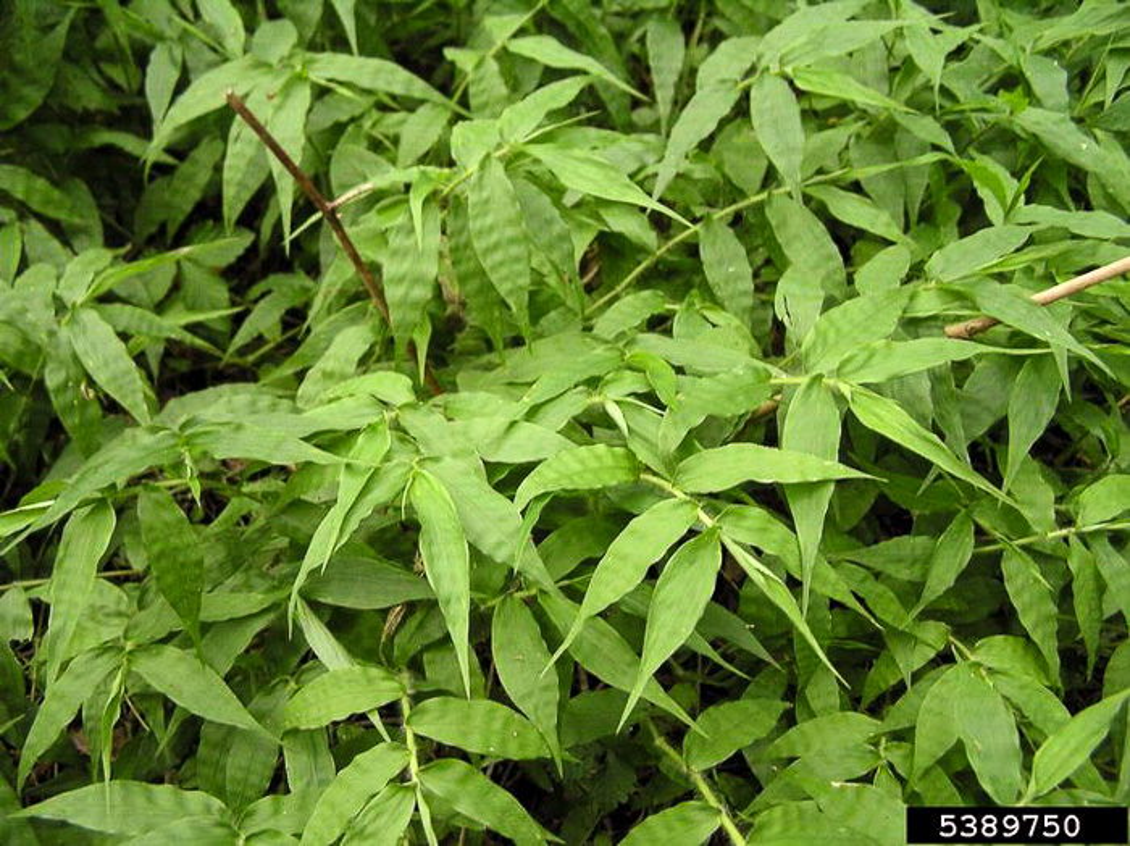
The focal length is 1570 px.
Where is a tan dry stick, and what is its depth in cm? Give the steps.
Location: (331, 220)
Edges: (231, 91), (441, 391)
Apparent size = sqrt((441 - 231)^2 + (391 - 91)^2) = 366 px
Real size ≈ 13.7 cm
Depth = focal length * real size / apparent size = 1570 * 13.7 / 366 = 58.8 cm
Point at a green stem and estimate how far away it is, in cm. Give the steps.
Location: (698, 785)
Edges: (644, 717), (744, 845)
Apparent size = sqrt((744 - 644)^2 + (845 - 717)^2) = 162 px
Real size ≈ 5.4 cm
Depth = focal length * real size / apparent size = 1570 * 5.4 / 162 = 52.3 cm
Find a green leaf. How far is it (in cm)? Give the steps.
Location: (817, 443)
Edges: (804, 607), (817, 323)
Apparent size = sqrt((817 - 804)^2 + (607 - 323)^2) = 284 px
Real size ≈ 8.9 cm
Depth = focal length * real size / apparent size = 1570 * 8.9 / 284 = 49.2 cm
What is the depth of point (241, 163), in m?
0.66
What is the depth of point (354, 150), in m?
0.68
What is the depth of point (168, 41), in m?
0.71
